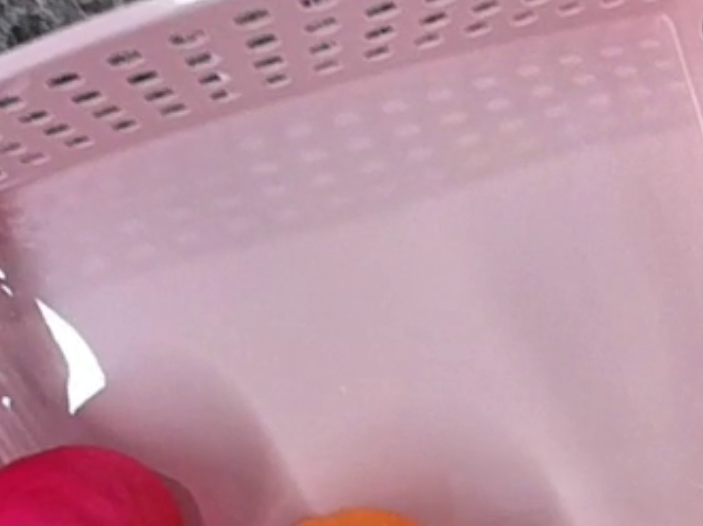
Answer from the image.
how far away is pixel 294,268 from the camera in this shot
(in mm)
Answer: about 219 mm
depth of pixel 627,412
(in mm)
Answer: about 220 mm
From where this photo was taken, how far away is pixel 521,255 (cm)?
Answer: about 22.0 cm
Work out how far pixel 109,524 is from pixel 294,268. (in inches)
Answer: about 3.7 in
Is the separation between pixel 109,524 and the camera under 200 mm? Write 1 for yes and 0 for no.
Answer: 1
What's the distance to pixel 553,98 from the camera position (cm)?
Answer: about 22.0 cm
